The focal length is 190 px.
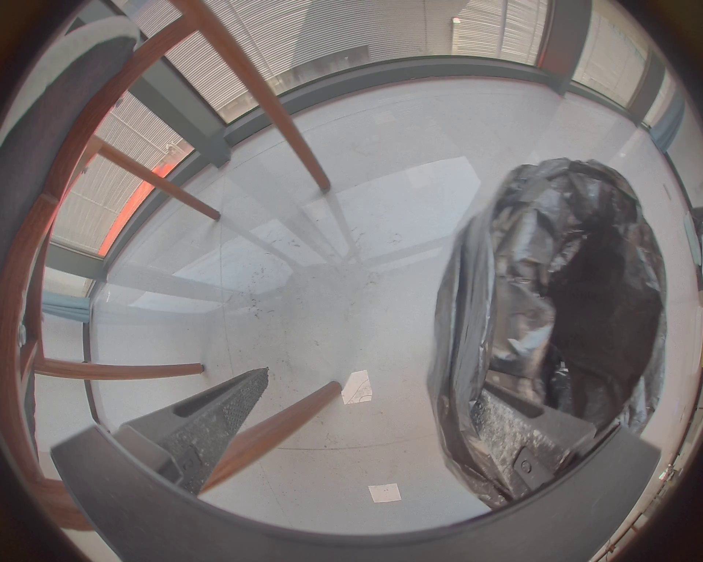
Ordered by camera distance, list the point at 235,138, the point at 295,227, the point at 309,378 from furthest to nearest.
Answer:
the point at 235,138
the point at 295,227
the point at 309,378

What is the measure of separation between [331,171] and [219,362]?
536 mm

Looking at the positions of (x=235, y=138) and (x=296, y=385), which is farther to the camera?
(x=235, y=138)

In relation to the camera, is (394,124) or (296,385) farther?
(394,124)

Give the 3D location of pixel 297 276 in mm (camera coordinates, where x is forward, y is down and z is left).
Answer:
(380, -11, 109)

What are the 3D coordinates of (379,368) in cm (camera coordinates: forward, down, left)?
(31.1, 15.0, -4.9)

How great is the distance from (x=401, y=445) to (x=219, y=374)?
431 millimetres

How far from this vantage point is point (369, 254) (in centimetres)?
35.5

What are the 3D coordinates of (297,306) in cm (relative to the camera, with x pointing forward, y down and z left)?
(36.7, 4.9, 10.6)

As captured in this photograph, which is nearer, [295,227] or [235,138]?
[295,227]

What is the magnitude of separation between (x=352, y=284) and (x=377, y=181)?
9.12 inches

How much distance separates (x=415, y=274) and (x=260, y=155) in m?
0.574

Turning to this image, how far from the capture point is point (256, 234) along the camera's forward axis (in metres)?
0.428

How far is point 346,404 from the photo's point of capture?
12.19 inches

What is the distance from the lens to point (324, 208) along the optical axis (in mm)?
399

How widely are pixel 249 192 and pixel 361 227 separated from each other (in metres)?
0.349

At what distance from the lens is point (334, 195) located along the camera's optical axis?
0.400 meters

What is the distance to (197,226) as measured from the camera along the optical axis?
19.67 inches

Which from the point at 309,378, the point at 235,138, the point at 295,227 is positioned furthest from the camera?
the point at 235,138

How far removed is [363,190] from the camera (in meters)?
0.387

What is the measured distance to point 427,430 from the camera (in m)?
0.270

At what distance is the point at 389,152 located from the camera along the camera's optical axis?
39.4 cm

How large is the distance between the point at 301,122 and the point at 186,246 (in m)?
0.545
